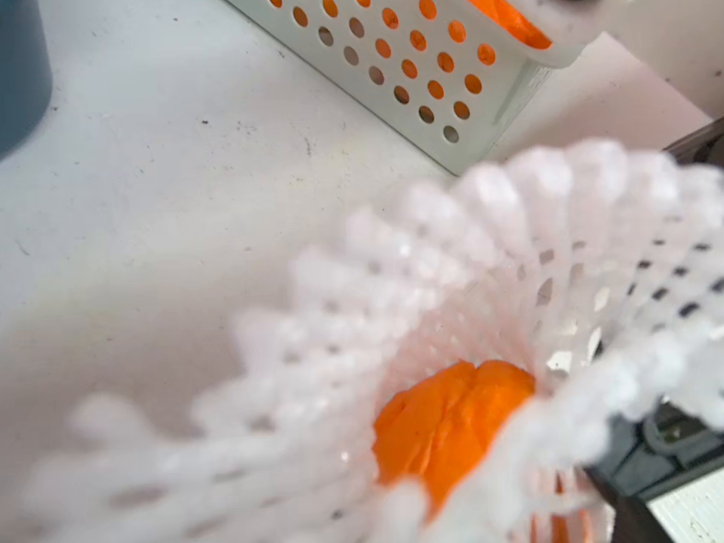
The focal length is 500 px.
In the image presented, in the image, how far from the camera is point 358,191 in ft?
0.76

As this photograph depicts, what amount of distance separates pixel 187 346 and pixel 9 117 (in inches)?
3.40

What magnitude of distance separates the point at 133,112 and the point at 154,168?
0.03 metres

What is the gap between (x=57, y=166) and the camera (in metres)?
0.21

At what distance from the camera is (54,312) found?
0.18 m

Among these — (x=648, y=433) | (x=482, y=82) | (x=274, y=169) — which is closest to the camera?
(x=648, y=433)

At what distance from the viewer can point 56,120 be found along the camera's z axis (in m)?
0.22

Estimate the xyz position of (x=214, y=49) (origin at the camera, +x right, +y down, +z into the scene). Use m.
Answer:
(-0.065, -0.098, 0.253)

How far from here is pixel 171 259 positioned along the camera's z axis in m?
0.20

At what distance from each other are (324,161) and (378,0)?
69 millimetres

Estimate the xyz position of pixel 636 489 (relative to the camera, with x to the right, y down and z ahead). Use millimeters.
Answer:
(56, 42, 92)

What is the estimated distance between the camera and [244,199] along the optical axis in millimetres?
217

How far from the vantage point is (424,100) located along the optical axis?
22.6 centimetres

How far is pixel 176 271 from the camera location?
0.647ft

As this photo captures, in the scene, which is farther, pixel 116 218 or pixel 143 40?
pixel 143 40

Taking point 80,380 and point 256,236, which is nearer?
point 80,380
